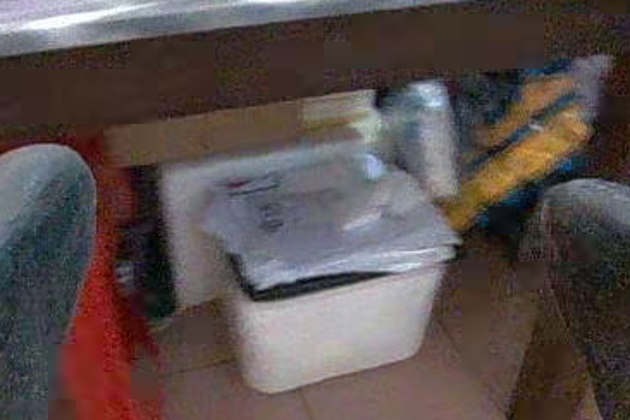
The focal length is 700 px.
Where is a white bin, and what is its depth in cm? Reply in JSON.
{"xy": [293, 341], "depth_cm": 99.2}
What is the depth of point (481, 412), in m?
1.021
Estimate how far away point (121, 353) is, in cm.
77.2
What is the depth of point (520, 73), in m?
1.009
